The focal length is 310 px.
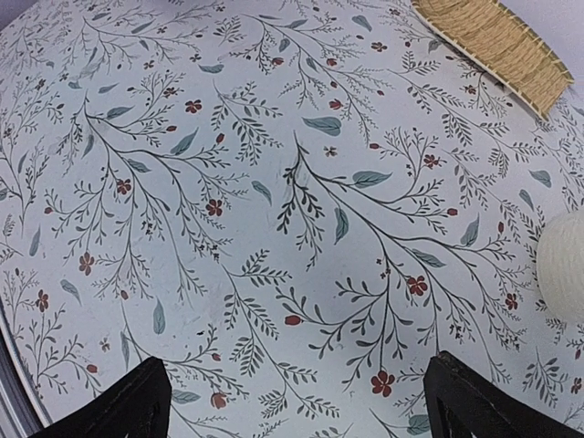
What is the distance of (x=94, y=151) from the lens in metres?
0.252

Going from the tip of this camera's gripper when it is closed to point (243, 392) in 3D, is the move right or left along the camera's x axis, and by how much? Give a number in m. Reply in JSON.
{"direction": "left", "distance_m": 0.036}

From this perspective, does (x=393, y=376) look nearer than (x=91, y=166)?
Yes

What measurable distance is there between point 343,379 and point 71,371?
0.716 feet

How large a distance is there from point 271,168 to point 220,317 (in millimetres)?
119

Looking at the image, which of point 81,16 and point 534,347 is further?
point 81,16

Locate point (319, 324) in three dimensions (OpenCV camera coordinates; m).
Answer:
(0.018, 0.074, 0.205)

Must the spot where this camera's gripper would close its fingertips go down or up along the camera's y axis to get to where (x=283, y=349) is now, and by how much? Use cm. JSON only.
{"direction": "down", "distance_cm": 3.8}

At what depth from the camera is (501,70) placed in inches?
10.37

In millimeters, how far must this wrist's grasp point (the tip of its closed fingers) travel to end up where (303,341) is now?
113

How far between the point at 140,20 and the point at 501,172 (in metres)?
0.453

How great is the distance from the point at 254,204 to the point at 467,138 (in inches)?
7.98

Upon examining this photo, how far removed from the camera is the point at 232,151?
0.812 feet

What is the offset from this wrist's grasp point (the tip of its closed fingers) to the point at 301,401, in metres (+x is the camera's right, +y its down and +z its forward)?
(0.004, 0.074, 0.095)

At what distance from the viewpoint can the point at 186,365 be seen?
0.641ft

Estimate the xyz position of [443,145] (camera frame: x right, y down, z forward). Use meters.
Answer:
(0.132, -0.063, 0.249)

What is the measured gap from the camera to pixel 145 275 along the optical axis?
0.216m

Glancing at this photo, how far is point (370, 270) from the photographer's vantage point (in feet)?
0.710

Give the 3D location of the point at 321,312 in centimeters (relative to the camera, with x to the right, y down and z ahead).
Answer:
(1.9, 6.6, 20.8)

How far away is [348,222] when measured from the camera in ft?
0.747

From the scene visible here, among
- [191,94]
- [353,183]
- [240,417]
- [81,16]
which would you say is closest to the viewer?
[240,417]

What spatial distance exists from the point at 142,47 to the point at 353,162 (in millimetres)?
276

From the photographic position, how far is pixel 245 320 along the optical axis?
20.6 cm

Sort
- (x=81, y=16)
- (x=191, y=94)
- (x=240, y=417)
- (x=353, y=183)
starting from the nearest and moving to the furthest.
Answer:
1. (x=240, y=417)
2. (x=353, y=183)
3. (x=191, y=94)
4. (x=81, y=16)

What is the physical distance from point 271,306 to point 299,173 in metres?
0.102

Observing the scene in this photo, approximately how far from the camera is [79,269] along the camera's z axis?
21.6cm

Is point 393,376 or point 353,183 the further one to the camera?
point 353,183
